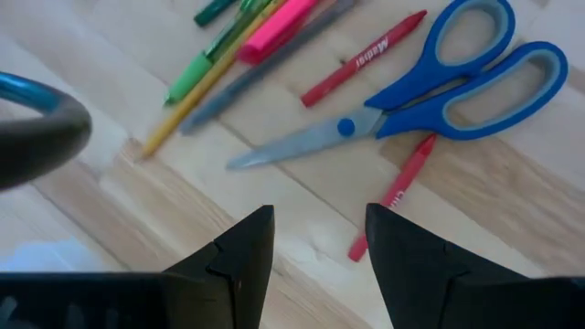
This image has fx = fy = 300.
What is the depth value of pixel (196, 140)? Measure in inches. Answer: 7.9
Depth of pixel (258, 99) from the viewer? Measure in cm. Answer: 19.3
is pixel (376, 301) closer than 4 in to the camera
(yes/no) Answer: No
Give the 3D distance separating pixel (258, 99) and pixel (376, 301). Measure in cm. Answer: 14.6
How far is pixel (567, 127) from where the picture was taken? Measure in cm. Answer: 16.1
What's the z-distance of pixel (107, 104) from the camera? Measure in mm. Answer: 213
